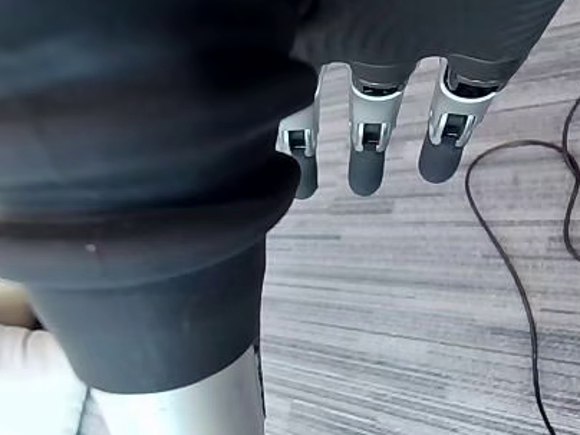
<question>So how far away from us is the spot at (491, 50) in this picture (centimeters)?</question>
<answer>about 9.0cm</answer>
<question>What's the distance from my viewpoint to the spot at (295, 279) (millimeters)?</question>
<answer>about 797mm</answer>
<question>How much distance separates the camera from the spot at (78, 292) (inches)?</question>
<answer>about 2.4in</answer>
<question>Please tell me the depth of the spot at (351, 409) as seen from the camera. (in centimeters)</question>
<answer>about 64.3cm</answer>
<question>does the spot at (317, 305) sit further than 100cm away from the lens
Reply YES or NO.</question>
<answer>NO</answer>
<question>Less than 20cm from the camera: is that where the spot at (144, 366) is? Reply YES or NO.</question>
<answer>YES</answer>
